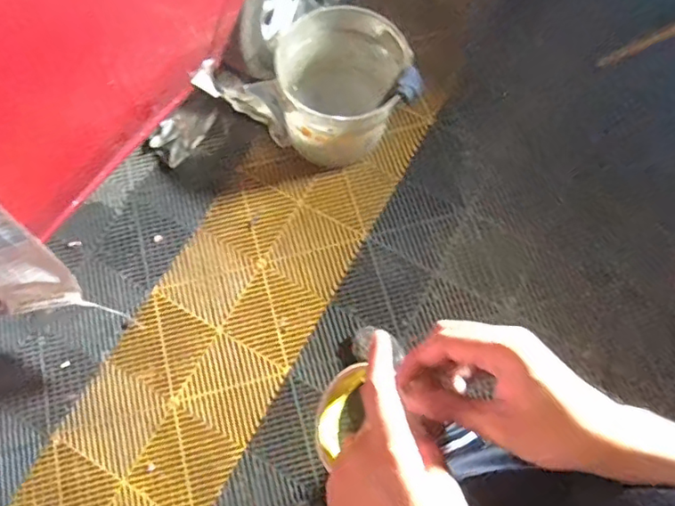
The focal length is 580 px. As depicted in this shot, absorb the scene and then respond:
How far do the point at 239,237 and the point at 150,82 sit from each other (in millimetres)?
492

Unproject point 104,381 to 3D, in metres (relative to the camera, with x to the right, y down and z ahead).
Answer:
(-0.542, 0.297, 1.316)

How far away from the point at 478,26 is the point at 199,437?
3.879 ft

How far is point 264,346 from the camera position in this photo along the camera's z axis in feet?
4.519

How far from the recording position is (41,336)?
1.317 m

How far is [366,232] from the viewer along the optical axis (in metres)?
1.475

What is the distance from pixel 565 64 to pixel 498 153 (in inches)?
9.68

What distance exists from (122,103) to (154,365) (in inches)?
24.40

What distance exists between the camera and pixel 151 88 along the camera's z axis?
1067mm

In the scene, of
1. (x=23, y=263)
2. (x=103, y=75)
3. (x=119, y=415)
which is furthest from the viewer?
(x=119, y=415)

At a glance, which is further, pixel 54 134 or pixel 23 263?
pixel 54 134

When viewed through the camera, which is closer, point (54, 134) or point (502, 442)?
point (502, 442)

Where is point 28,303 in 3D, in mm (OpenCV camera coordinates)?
(-521, 84, 938)

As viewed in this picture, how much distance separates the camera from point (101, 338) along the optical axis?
1.342m

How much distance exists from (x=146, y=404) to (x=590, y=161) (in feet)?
3.832

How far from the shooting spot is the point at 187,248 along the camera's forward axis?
4.678 ft

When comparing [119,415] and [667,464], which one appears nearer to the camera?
[667,464]

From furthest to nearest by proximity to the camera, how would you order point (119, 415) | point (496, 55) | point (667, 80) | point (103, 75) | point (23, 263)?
point (496, 55) → point (119, 415) → point (667, 80) → point (103, 75) → point (23, 263)

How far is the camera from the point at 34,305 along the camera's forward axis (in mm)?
944

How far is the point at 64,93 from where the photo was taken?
0.952m

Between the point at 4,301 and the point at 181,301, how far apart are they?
1.583ft

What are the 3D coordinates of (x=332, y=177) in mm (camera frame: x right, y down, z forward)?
(-17, -197, 1501)

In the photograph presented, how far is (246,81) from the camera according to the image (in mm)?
1456
